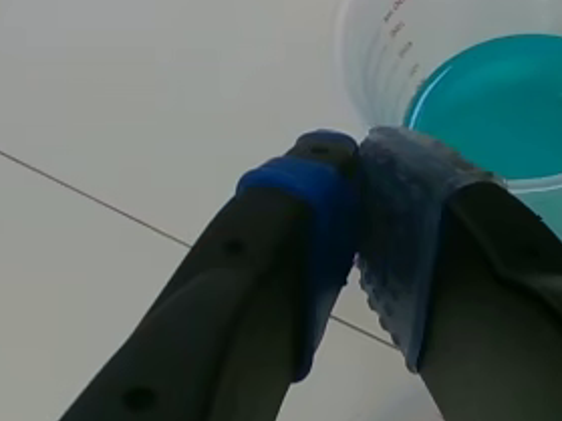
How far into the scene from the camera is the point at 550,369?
0.082 metres

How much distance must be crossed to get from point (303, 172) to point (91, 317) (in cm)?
21.7

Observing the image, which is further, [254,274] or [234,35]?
[234,35]

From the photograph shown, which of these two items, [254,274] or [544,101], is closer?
[254,274]

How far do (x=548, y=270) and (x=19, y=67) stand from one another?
1.098 ft

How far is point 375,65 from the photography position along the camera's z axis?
23.8cm

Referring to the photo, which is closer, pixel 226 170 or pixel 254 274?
pixel 254 274

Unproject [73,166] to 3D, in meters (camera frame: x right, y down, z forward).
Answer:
(-0.089, -0.020, 0.342)

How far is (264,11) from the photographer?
0.342 m

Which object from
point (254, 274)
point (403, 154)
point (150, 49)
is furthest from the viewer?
point (150, 49)

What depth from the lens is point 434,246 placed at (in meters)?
0.108

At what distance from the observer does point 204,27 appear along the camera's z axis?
0.349m

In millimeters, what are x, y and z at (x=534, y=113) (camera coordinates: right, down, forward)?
(84, -32, 261)

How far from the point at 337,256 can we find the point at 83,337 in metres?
0.209

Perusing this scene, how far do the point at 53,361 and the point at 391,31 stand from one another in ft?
0.584

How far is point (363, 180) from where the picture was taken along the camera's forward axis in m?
0.127

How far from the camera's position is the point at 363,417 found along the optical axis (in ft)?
0.860

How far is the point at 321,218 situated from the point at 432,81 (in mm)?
168

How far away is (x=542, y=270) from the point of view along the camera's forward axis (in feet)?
0.295

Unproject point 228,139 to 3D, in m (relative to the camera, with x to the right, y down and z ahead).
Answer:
(-0.021, -0.029, 0.322)

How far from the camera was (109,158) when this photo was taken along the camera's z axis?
1.108 feet

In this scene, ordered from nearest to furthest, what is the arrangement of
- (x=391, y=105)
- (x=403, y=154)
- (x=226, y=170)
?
1. (x=403, y=154)
2. (x=391, y=105)
3. (x=226, y=170)

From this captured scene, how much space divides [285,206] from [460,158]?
0.029 metres
